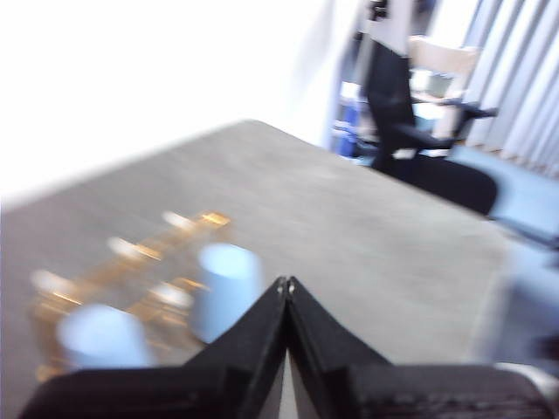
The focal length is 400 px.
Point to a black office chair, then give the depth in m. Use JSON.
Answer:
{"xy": [410, 131], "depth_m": 1.534}

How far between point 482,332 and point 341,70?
3.850ft

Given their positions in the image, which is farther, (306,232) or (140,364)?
(306,232)

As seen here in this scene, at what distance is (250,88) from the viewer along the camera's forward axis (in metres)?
1.143

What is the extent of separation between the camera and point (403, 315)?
639 millimetres

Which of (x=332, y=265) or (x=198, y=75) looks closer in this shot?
(x=332, y=265)

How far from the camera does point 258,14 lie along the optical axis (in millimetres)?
1021

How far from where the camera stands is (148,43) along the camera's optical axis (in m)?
0.810

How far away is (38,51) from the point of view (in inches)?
25.67

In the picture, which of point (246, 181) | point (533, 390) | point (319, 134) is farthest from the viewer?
point (319, 134)

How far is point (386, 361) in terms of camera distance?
8.3 cm

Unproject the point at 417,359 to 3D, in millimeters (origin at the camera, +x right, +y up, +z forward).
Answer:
(189, -215, 574)

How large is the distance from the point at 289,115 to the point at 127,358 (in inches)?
44.20

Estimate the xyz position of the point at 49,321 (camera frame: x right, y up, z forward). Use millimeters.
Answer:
(-219, -104, 369)

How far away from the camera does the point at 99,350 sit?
0.364 m

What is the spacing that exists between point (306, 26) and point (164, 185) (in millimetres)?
704

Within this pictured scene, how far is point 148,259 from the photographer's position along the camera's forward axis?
17.03 inches

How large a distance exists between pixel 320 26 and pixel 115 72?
0.731 metres
